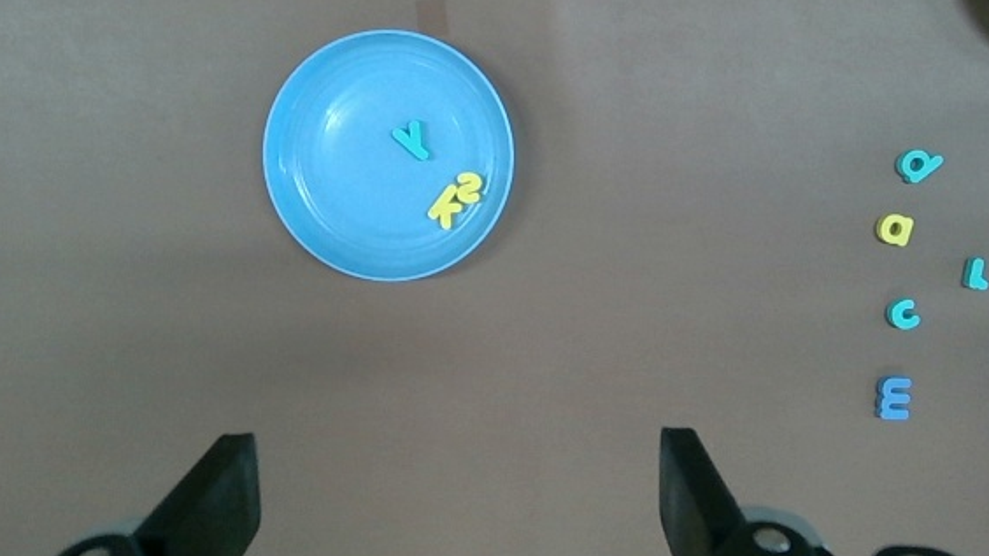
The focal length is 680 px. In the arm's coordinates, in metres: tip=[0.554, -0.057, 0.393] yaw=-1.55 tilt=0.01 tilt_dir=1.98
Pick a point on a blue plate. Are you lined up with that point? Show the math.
Blue plate: pixel (353, 183)
Going straight down, the gripper lands at: (497, 221)
Error right in the image ≈ -0.118 m
Error up in the image ≈ 0.030 m
Image right, in the arm's axes = (cos(yaw), sin(yaw)) = (cos(-1.55), sin(-1.55)) = (0.021, -1.000)
Image up, in the arm's axes = (-sin(yaw), cos(yaw)) = (1.000, 0.021)
Move = error right × image right + error up × image up = -0.118 × (0.021, -1.000) + 0.030 × (1.000, 0.021) = (0.028, 0.119) m
New position = tip + move = (0.554, -0.057) + (0.028, 0.119) = (0.582, 0.062) m
Length of the move = √(0.028² + 0.119²) = 0.122 m
Lined up (within 0.02 m)? 0.122 ≥ 0.02, so no
